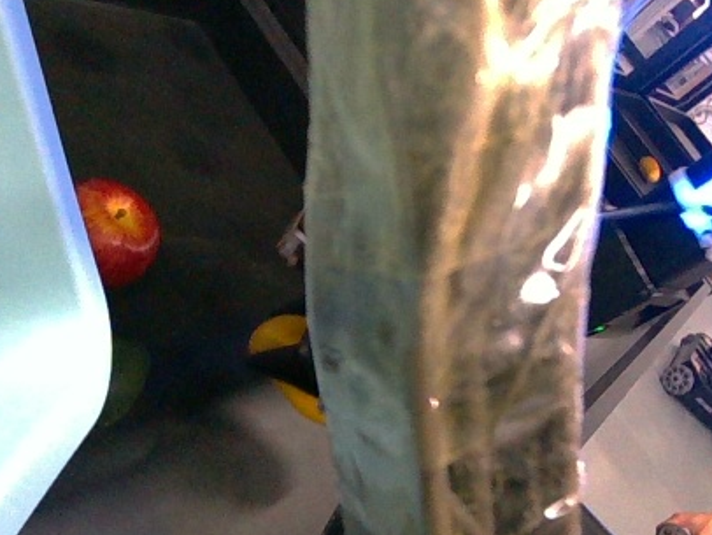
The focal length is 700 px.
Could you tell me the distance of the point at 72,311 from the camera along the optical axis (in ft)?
0.70

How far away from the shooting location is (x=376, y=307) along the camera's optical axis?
55 millimetres

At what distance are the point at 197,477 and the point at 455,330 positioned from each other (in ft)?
1.57

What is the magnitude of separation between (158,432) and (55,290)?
0.30 m

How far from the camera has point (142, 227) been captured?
0.52 m

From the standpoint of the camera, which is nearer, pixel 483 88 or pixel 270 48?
pixel 483 88

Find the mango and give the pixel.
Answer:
[276, 330]

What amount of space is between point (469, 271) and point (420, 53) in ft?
0.05

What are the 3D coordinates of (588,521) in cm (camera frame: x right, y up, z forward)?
(2.5, -2.7, 7.3)

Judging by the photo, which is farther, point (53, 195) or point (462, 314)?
point (53, 195)

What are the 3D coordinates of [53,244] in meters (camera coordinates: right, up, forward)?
(-0.091, 0.007, 0.212)

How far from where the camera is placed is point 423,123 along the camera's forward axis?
0.170 ft

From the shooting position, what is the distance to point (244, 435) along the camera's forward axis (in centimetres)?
54.2

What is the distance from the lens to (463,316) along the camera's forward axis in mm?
53

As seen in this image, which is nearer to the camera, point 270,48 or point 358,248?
point 358,248

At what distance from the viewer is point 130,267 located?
1.685ft

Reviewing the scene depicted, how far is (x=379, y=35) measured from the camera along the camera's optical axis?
5.2 cm

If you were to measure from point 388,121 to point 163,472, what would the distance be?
472 millimetres

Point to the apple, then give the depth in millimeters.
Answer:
(118,228), 505 millimeters
